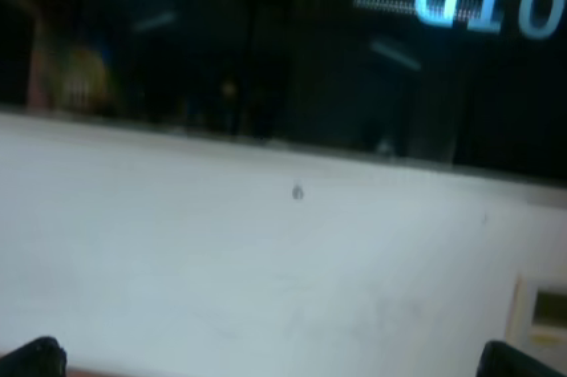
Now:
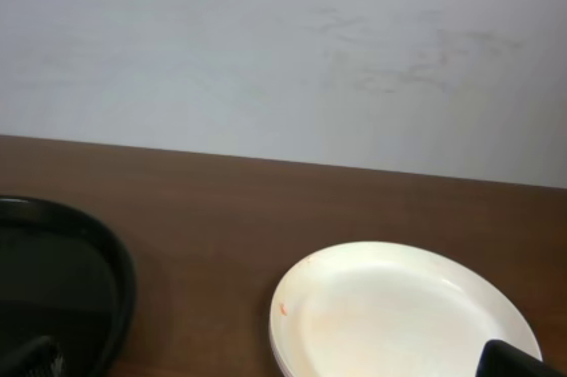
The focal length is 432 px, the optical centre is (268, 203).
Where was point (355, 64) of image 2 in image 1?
[308, 317]
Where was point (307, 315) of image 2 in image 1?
out of view
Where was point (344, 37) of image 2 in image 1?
[300, 296]
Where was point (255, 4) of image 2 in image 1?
[230, 263]
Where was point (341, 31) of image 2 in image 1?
[298, 290]
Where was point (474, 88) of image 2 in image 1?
[408, 346]
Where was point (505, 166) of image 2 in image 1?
out of view
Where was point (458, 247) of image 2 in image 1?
out of view
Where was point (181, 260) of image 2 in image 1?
out of view
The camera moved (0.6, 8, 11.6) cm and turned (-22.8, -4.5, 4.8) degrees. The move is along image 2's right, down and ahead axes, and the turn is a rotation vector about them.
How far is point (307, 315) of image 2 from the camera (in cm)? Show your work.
Match in image 1: out of view, so can't triangulate
Depth: about 33.7 cm
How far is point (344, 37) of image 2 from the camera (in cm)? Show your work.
Match in image 1: (300, 296)
Lens distortion: small
Corrected for the turn = (300, 296) rotated by (22.8, 4.5, -4.8) degrees = (335, 117)
Parallax in y = 117 - 37 = 80 px
Pixels from centre = 117 - 203 = -86 px
Depth = (focal length * move down - pixels from centre * move ahead) / parallax = (432 * 8 - (-86) * 11.6) / 80 = (3456 - (-997.6)) / 80 = 4453.6 / 80 = 55.7 cm
